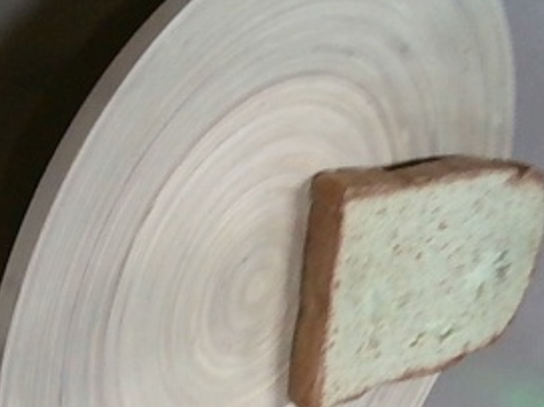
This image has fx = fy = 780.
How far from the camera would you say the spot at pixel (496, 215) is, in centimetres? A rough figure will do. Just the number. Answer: 39
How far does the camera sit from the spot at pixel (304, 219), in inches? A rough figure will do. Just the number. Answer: 13
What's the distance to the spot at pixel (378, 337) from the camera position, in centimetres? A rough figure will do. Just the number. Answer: 37
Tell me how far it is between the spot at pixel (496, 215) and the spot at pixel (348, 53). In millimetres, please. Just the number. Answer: 129
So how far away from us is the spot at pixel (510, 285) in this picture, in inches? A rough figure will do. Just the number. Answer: 16
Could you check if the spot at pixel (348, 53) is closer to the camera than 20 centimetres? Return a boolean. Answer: false
